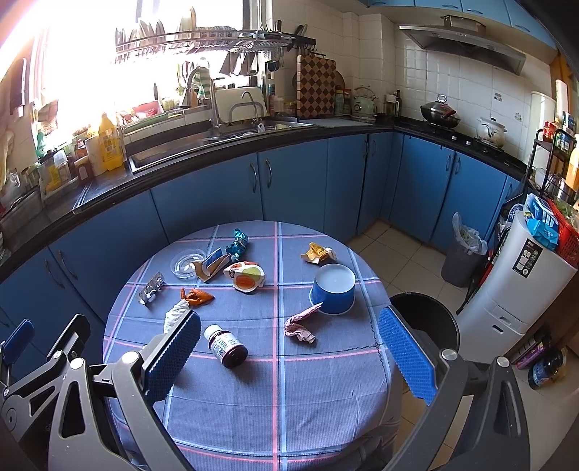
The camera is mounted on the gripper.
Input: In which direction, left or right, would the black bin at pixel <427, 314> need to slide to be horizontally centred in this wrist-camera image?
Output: left
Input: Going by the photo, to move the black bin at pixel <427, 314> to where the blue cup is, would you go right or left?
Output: left
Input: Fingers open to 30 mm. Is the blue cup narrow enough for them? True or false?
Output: false
